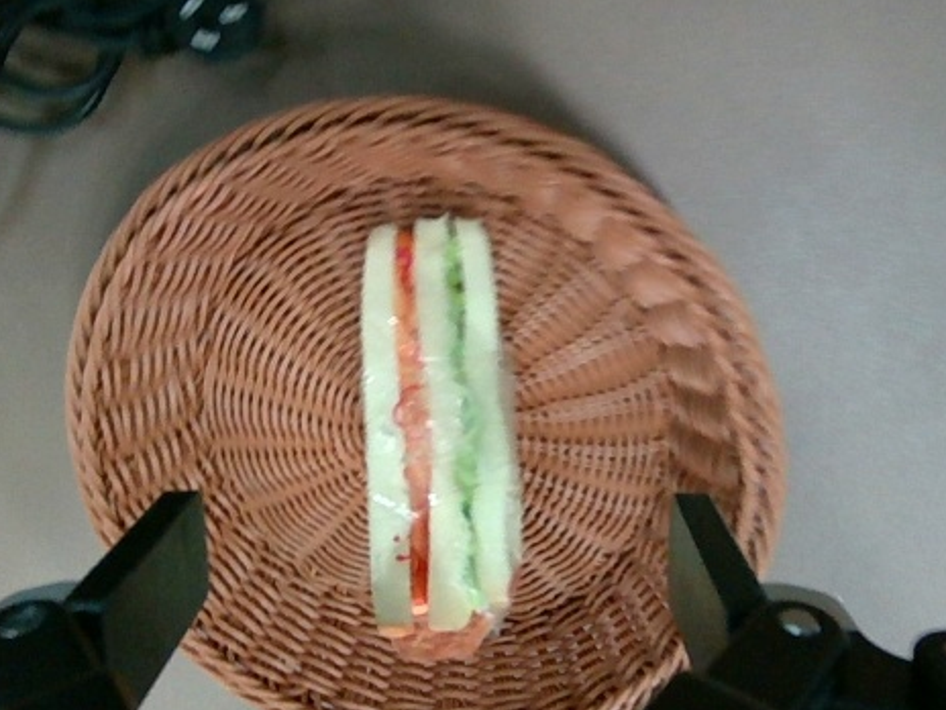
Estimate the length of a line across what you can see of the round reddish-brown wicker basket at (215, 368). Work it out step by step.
True size ≈ 28.8 cm
Edge pixels: (68, 414), (777, 414)
Size in the image = 777 - 68 = 709 px
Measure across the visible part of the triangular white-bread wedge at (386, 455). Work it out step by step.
True size ≈ 14.2 cm
Edge pixels: (377, 229), (394, 627)
Size in the image = √((394 - 377)² + (627 - 229)²) = 398 px
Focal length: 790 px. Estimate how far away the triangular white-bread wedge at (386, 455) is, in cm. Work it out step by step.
Depth = focal length × true size / size in the image = 790 × 14.2 / 398 = 28.2 cm
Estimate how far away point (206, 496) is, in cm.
37.6
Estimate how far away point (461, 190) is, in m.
0.327
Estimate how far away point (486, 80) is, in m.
0.327
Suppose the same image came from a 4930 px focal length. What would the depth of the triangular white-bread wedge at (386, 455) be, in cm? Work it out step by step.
Depth = focal length × true size / size in the image = 4930 × 14.2 / 398 = 175.9 cm
